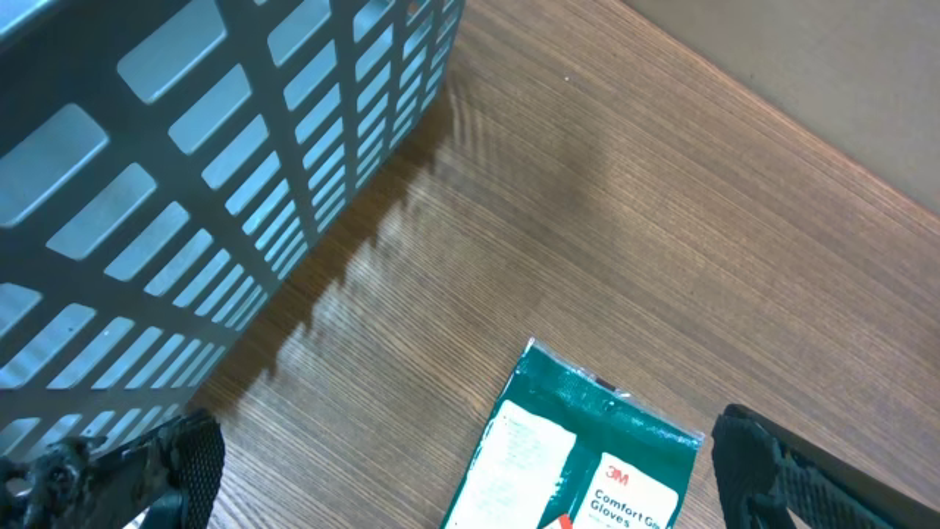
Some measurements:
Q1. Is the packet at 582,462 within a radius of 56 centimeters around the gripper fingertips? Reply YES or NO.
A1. YES

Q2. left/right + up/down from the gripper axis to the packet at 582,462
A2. right 7.1 centimeters, then down 17.3 centimeters

